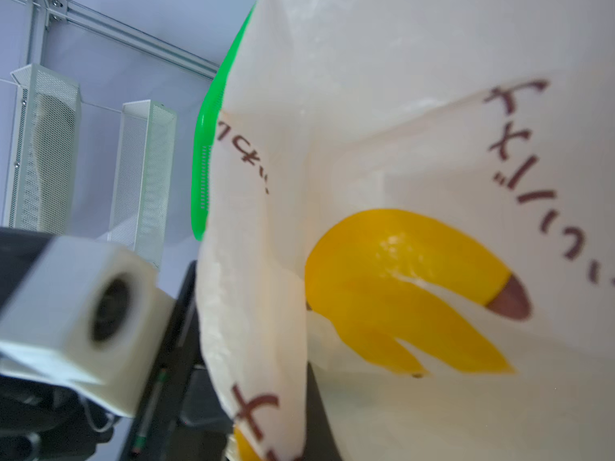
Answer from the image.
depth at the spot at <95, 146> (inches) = 22.0
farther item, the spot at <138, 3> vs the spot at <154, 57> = spot at <154, 57>
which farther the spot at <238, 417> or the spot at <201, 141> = spot at <201, 141>
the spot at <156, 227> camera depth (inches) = 21.2
